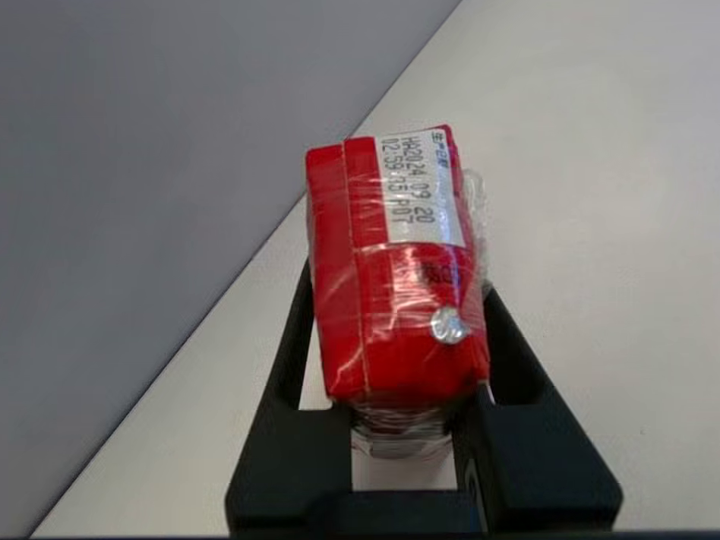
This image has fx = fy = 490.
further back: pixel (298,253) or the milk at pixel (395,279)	pixel (298,253)
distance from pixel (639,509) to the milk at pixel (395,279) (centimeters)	11
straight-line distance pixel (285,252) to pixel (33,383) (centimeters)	9
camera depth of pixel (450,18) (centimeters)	23
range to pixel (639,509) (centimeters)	14
